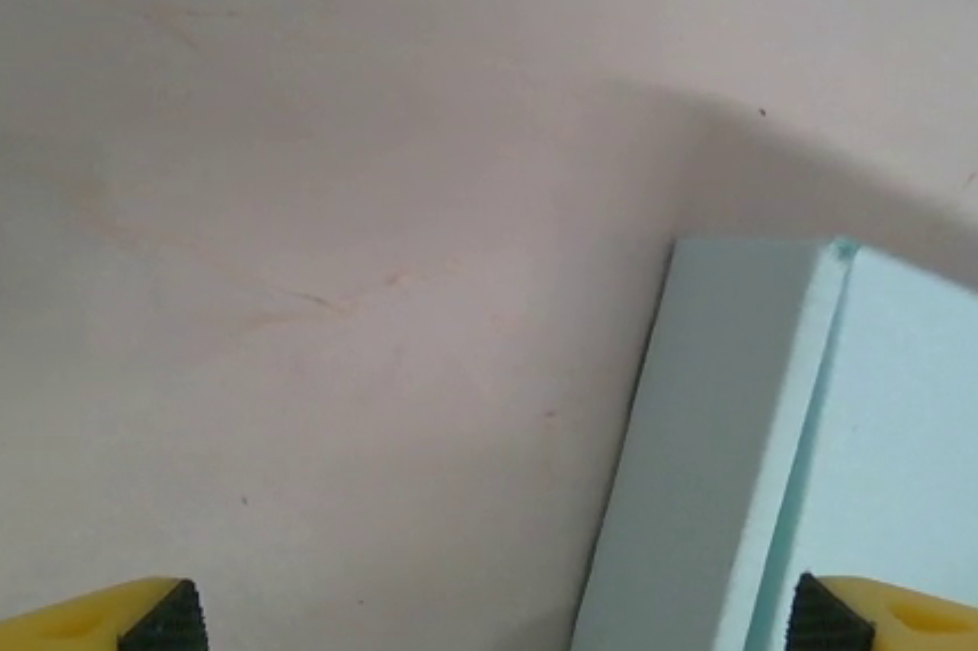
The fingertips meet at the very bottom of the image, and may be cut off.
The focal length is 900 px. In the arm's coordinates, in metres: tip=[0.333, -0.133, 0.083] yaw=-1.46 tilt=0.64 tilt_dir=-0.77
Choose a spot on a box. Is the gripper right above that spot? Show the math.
Box: at (940, 521)
Going straight down, the gripper lands at: (302, 477)
Gap right in the image ≈ 0.109 m
Gap up in the image ≈ -0.014 m
Image right, in the arm's axes = (cos(yaw), sin(yaw)) = (cos(-1.46), sin(-1.46)) = (0.111, -0.994)
Image up, in the arm's axes = (-sin(yaw), cos(yaw)) = (0.994, 0.111)
Move = gap right * image right + gap up * image up = 0.109 * (0.111, -0.994) + (-0.014) * (0.994, 0.111) = (-0.002, -0.110) m
New position = tip + move = (0.333, -0.133) + (-0.002, -0.110) = (0.331, -0.243) m
Distance to move = sqrt((-0.002)^2 + (-0.110)^2) = 0.110 m
Lined up (within 0.02 m)? 0.110 >= 0.02, so no
